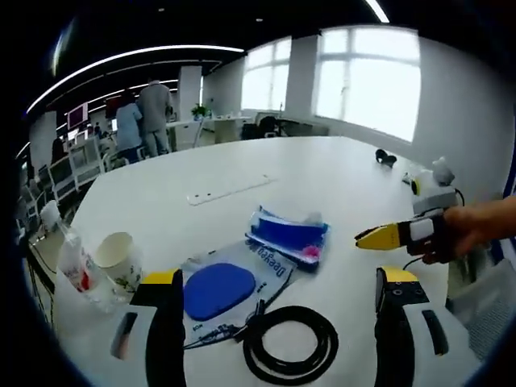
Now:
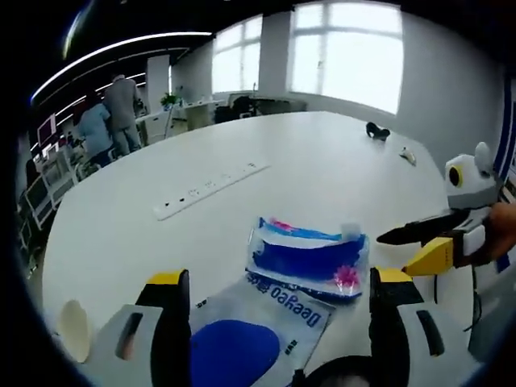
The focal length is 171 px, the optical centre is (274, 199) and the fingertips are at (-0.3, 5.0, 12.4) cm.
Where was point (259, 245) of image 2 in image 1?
[256, 221]
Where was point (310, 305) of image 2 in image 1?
[280, 261]
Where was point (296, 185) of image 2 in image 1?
[298, 194]
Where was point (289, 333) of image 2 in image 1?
[263, 277]
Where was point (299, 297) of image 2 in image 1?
[274, 255]
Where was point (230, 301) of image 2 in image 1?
[230, 253]
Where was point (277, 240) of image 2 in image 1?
[268, 218]
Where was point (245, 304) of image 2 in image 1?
[239, 255]
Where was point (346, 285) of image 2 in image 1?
[310, 256]
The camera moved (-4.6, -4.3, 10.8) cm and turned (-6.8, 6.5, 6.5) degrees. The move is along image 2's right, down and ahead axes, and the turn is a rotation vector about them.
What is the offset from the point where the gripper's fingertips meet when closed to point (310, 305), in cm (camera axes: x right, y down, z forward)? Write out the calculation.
Same point in image 1: (280, 261)
Lens distortion: too large to triangulate
Depth ≈ 14.4 cm
Right of the camera ≈ 3.6 cm
Down from the camera ≈ 10.5 cm
Offset = (right, down, depth) − fingertips = (3.6, 10.5, 14.4) − (-0.3, 5.0, 12.4) = (3.9, 5.5, 2.0) cm
Would the fingertips close on that exact spot? no
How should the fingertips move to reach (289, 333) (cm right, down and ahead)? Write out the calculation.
Same point in image 1: (263, 277)
Lens distortion: too large to triangulate
Depth ≈ 13.0 cm
Right of the camera ≈ 1.5 cm
Down from the camera ≈ 13.2 cm
Offset = (right, down, depth) − fingertips = (1.5, 13.2, 13.0) − (-0.3, 5.0, 12.4) = (1.8, 8.2, 0.6) cm
Would the fingertips close on that exact spot? no
